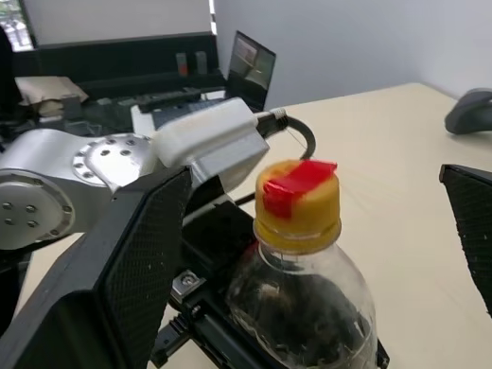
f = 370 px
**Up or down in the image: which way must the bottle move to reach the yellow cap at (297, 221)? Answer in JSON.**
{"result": "up"}

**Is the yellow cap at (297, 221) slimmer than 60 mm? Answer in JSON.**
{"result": true}

